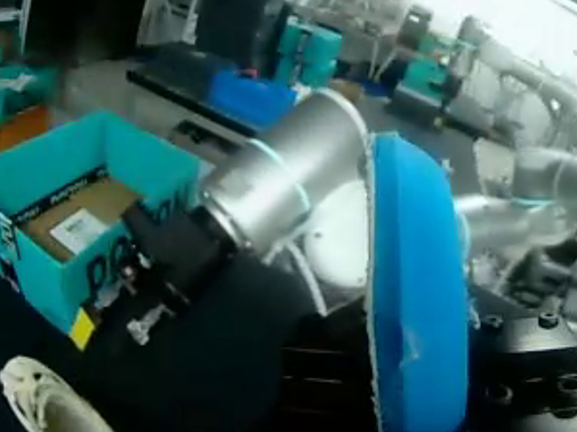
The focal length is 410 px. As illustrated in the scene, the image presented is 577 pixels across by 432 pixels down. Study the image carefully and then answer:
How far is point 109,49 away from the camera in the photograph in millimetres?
4414

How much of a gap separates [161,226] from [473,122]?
9.039 feet

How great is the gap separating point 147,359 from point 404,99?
2032 mm

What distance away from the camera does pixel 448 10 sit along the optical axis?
15.343 ft

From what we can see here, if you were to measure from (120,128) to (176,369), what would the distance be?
20.46 inches

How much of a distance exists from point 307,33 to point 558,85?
1328mm

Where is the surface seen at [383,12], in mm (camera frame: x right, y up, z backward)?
(1189, 2778, -4984)

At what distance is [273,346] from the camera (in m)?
0.69

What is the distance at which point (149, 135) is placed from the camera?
0.83 meters

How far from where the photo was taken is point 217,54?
184.4 cm

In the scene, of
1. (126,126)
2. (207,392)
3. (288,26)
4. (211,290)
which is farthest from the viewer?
(288,26)

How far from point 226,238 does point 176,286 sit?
0.07 m

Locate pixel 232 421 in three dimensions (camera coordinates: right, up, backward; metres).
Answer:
(-0.104, -0.297, -0.543)

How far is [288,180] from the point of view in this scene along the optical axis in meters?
0.40

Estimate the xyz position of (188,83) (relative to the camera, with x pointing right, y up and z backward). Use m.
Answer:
(-0.457, 0.530, -1.664)

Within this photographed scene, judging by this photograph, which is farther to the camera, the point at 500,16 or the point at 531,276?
the point at 500,16

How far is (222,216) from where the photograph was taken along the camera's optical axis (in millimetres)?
391

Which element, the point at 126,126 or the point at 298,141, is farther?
the point at 126,126

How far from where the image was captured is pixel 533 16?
13.928ft

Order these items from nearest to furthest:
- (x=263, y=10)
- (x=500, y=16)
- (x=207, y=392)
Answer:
1. (x=207, y=392)
2. (x=263, y=10)
3. (x=500, y=16)

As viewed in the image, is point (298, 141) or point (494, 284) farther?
point (494, 284)

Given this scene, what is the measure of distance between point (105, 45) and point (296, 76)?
357.0cm

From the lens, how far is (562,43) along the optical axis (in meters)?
4.22
